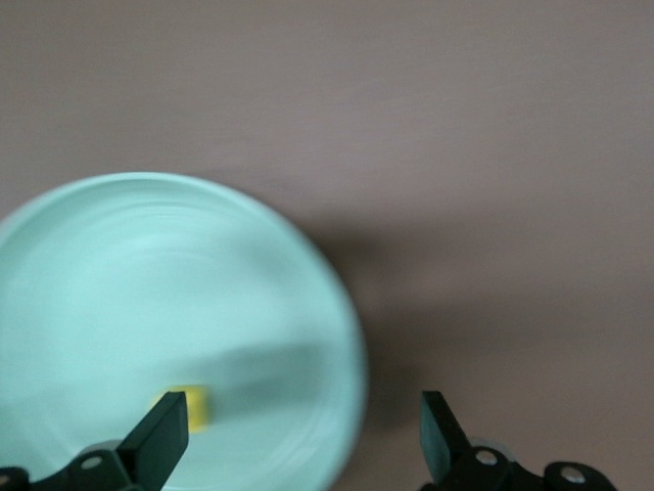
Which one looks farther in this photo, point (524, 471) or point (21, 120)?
point (21, 120)

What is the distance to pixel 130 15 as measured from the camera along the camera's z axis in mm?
189

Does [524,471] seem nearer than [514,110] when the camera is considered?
Yes

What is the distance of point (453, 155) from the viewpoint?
7.76 inches

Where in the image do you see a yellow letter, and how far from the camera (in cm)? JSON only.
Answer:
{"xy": [196, 405], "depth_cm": 20.8}

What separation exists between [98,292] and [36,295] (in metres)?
0.029

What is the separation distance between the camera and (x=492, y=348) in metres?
0.210

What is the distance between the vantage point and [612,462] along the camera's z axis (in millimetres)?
219

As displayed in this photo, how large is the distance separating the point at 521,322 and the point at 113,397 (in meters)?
0.220

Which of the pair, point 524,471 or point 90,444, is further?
point 90,444

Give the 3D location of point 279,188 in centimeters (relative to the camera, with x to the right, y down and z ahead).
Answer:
(-2.5, -3.1, 19.9)

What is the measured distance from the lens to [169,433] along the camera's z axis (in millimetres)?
133

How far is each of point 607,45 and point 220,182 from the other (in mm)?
200

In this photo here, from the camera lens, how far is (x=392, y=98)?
0.636ft

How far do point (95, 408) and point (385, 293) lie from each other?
166 mm

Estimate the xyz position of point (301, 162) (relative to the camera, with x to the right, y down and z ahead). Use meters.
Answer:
(-0.014, -0.044, 0.198)

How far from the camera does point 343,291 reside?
20.6cm

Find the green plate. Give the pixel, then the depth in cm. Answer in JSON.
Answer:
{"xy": [153, 287], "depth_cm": 20.2}

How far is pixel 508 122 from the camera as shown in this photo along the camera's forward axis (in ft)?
0.639
